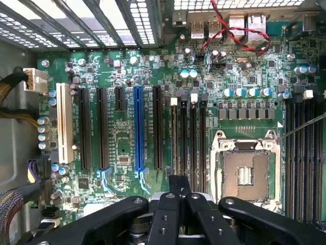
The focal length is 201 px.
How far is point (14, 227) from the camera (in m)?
0.204
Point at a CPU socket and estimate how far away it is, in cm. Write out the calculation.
Position in the image: (244, 169)
Edge pixels: (211, 169), (280, 169)
Size in pixels = 280 - 211 = 69 px
True size ≈ 7.6 cm
Distance from the camera = focal length × true size / size in pixels = 201 × 7.6 / 69 = 22.1 cm
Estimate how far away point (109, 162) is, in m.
0.227
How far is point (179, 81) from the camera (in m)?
0.220
